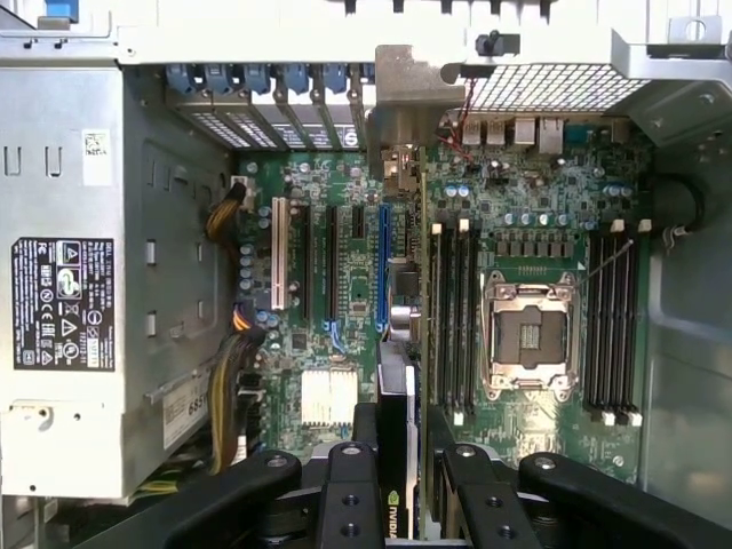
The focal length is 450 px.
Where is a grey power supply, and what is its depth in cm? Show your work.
Location: (104, 287)
Endpoints: (114, 69), (114, 496)
Size in pixels = 496 − 69 = 427 px
Physical size ≈ 20.7 cm
Depth = focal length × physical size / size in pixels = 450 × 20.7 / 427 = 21.8 cm
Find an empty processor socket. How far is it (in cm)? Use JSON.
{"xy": [534, 334], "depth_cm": 35.2}
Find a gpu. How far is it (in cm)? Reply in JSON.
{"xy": [397, 390], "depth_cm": 13.7}
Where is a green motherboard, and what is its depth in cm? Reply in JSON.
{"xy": [503, 229], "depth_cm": 34.9}
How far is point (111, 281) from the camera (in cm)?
21.5
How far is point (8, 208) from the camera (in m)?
0.213
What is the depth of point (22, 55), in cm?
20.6
